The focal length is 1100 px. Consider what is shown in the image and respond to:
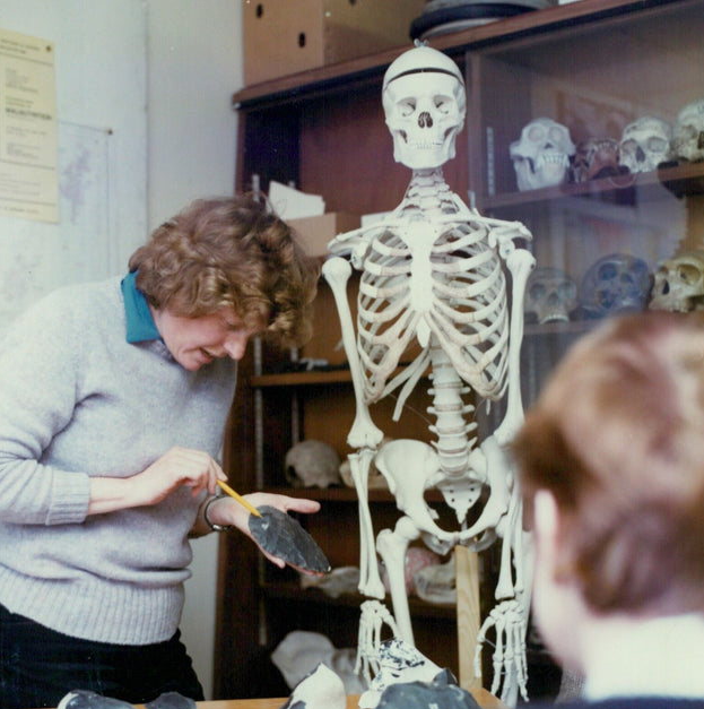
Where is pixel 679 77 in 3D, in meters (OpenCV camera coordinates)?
(0.58, -0.49, 1.96)

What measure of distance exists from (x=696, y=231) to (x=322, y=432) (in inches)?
31.5

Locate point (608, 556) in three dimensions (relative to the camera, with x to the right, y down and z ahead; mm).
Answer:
(158, 125, 675)

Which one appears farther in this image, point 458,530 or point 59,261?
point 59,261

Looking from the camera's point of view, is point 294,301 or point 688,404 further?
point 294,301

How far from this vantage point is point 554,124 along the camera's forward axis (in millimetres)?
2092

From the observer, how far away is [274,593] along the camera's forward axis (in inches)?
68.7

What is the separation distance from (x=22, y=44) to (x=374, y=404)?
95cm

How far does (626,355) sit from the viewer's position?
0.67 meters

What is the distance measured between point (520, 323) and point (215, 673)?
0.69m

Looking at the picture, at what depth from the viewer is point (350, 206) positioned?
1.71 meters

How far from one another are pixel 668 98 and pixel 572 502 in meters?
1.50

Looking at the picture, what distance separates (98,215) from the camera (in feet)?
6.72

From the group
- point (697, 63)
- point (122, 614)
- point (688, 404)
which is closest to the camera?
point (688, 404)

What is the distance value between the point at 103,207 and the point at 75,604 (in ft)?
2.63

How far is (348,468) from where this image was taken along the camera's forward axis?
1.68 m

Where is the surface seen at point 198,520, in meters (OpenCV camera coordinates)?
(-0.22, 0.24, 1.61)

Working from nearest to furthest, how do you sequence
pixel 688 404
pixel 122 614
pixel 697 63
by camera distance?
pixel 688 404 < pixel 122 614 < pixel 697 63

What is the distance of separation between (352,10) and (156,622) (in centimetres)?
153

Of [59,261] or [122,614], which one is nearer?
[122,614]

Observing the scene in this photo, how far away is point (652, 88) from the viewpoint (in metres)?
2.02

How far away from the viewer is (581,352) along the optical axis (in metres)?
0.69

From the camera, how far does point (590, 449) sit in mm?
666
